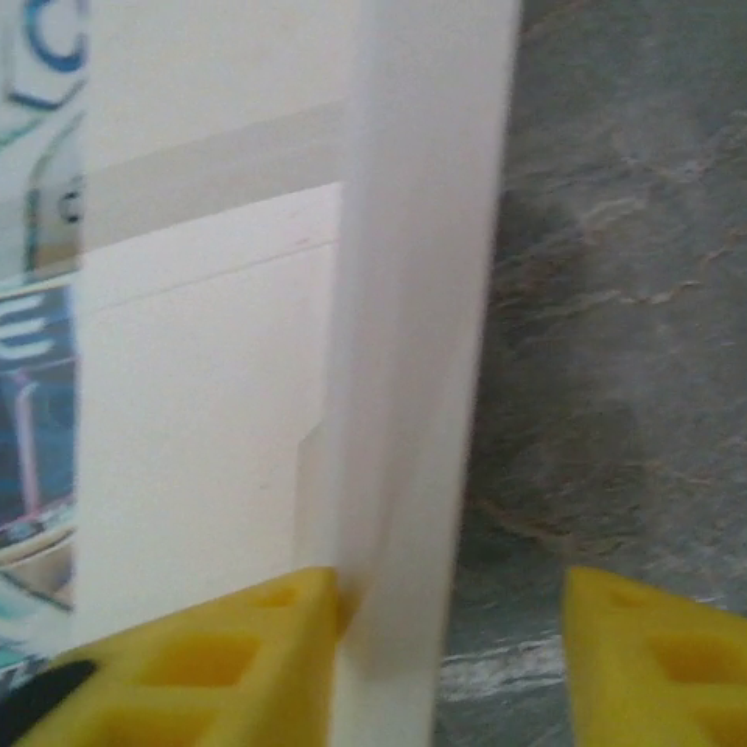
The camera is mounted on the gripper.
**From the wrist camera's point of view, how high or low is the white strip at <531, 665> relative to the gripper's aim?
(a) up by 1.2 inches
(b) down by 1.2 inches**
(b)

**Does the white strip at <531, 665> lie on the left-hand or right-hand side of the gripper?
(a) left
(b) right**
(b)

**How much approach distance remains between the fingertips and the white strip at <531, 665>? (Unit: inches)**
0.4 inches.

